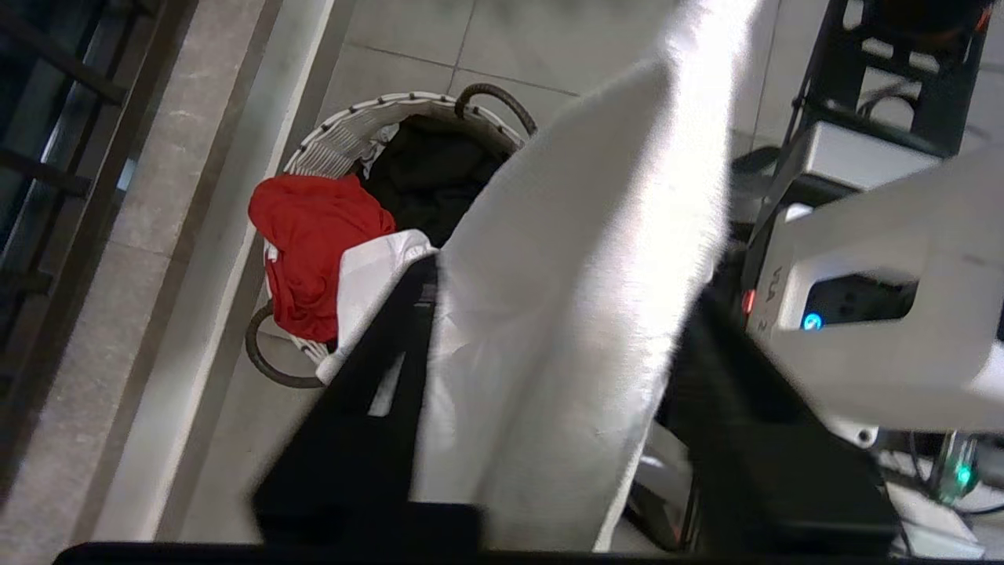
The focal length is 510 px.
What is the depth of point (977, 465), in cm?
44.0
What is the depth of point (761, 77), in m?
1.016
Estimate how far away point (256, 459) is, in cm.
84.7
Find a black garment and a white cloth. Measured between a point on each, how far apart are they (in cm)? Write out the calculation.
Black garment: at (434, 167), depth ≈ 64.0 cm
White cloth: at (378, 260), depth ≈ 59.7 cm
Gap across the image ≈ 13.2 cm
Depth gap = 64.0 - 59.7 = 4.3 cm
Straight-line distance = sqrt(gap across the image^2 + depth gap^2) = sqrt(13.2^2 + 4.3^2) = 13.9 cm
